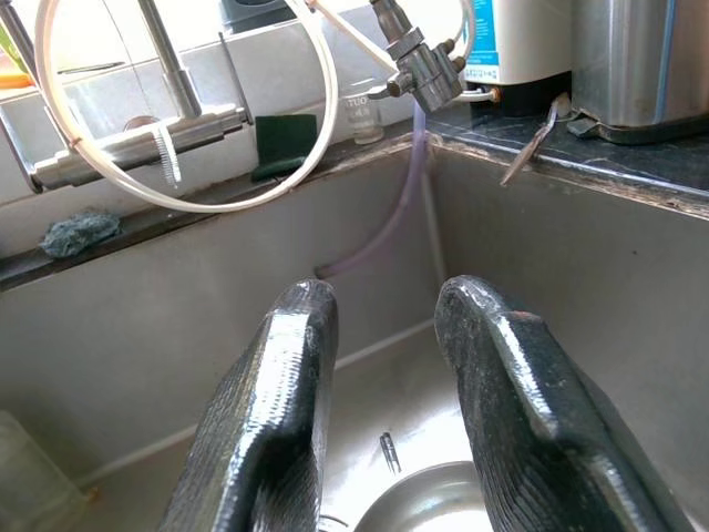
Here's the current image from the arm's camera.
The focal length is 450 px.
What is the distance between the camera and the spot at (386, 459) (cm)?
~40.1 centimetres
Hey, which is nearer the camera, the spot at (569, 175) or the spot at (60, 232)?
The spot at (569, 175)
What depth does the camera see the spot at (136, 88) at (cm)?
~40.7 centimetres
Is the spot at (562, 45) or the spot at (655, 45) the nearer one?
The spot at (655, 45)
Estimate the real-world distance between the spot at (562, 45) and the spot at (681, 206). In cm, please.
~20.1 centimetres
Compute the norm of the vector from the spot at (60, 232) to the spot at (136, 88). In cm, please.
~14.9 centimetres
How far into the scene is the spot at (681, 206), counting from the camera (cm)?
~22.4 centimetres
